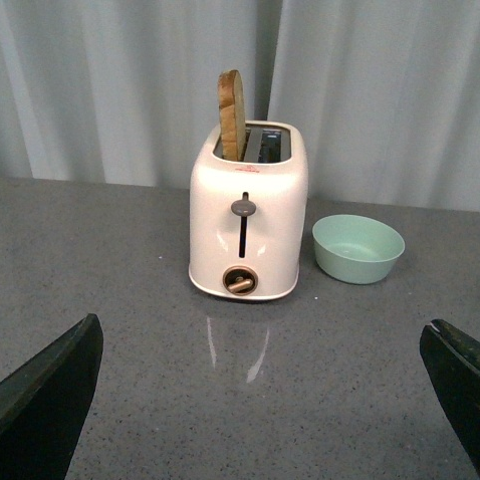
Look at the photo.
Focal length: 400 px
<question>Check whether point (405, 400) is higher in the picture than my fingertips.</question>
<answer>No</answer>
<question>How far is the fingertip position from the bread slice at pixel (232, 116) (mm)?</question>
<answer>About 379 millimeters</answer>
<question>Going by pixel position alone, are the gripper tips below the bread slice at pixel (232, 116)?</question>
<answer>Yes</answer>
